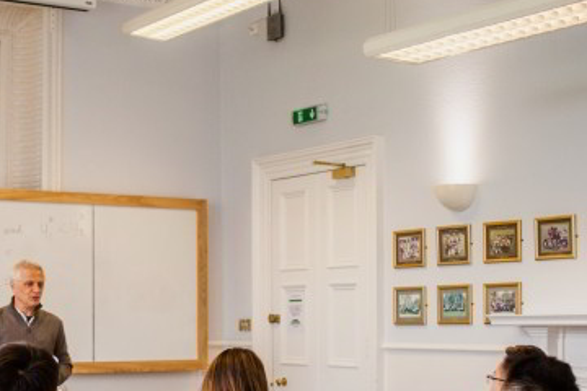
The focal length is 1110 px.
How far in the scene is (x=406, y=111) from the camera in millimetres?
7258

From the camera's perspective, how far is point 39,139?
25.7 feet

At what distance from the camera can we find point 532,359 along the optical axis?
2803 millimetres

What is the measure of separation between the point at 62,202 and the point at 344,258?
1.99 meters

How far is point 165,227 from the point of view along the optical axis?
26.8ft

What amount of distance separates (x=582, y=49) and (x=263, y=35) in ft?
8.86

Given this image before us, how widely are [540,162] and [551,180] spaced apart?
0.43 ft

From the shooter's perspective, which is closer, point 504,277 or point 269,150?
point 504,277

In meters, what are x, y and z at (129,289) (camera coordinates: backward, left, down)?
(-7.92, 1.18, 0.67)

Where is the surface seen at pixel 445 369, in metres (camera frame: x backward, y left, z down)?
(-6.85, -0.91, 1.05)

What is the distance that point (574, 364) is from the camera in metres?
6.06

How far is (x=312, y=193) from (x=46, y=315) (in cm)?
244

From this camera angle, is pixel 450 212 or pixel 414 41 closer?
pixel 414 41

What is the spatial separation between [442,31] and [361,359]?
2.56 meters

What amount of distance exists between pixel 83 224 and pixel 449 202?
255 centimetres

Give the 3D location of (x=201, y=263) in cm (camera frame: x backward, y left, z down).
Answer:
(-832, 69, 51)

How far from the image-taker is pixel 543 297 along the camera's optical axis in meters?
6.40

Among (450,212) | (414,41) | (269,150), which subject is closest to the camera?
(414,41)

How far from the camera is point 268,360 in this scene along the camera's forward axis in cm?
810

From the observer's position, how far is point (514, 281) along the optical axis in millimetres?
6559

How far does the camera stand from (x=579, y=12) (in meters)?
5.32

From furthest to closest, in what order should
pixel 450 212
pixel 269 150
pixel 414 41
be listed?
1. pixel 269 150
2. pixel 450 212
3. pixel 414 41

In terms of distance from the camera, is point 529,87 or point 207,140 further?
point 207,140
